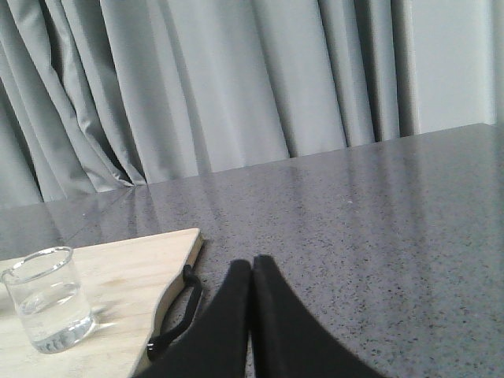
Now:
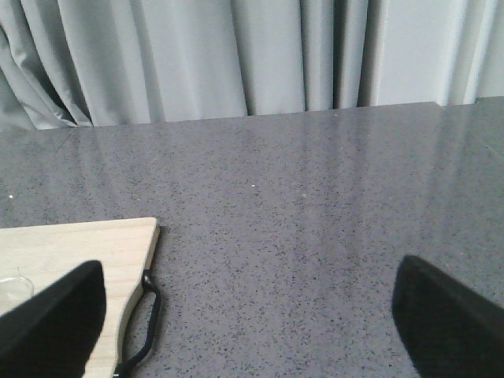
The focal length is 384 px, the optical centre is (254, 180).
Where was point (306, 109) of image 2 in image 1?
[348, 146]
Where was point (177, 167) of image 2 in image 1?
[222, 199]
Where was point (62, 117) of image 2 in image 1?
[120, 178]
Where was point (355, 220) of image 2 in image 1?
[407, 212]
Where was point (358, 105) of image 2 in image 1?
[401, 136]
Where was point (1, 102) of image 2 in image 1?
[67, 170]
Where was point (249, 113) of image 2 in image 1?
[291, 156]
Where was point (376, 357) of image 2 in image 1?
[446, 316]
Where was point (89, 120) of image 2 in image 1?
[143, 178]
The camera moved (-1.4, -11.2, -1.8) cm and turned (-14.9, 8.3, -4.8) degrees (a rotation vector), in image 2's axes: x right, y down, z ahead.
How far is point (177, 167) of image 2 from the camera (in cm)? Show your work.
Same point in image 1: (222, 199)
Lens distortion: small
Corrected for the turn = (222, 199) rotated by (14.9, -8.3, 4.8) degrees = (166, 92)
Shift in y = 92 - 167 = -75 px
Pixels from centre = 92 - 180 = -88 px
Depth = (focal length * move down - pixels from centre * move ahead) / shift = (384 * (-11.2) - (-88) * (-1.8)) / (-75) = (-4300.8 - 158.4) / (-75) = -4459.2 / (-75) = 59.5 cm
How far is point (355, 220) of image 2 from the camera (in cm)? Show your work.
Same point in image 1: (407, 212)
Lens distortion: small
Corrected for the turn = (407, 212) rotated by (14.9, -8.3, 4.8) degrees = (347, 122)
Shift in y = 122 - 220 = -98 px
Pixels from centre = 122 - 180 = -58 px
Depth = (focal length * move down - pixels from centre * move ahead) / shift = (384 * (-11.2) - (-58) * (-1.8)) / (-98) = (-4300.8 - 104.4) / (-98) = -4405.2 / (-98) = 45.0 cm
